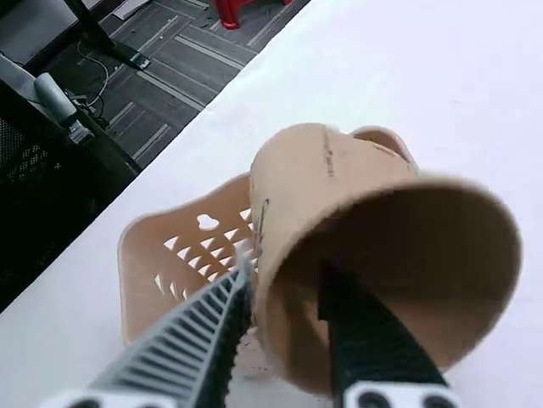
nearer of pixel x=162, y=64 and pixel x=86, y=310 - Pixel x=86, y=310
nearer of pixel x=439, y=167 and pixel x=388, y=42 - Pixel x=439, y=167
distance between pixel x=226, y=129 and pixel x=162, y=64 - 126 centimeters
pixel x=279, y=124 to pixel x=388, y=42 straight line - 12 centimeters
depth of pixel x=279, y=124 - 35 centimeters
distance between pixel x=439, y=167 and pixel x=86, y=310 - 31 centimeters
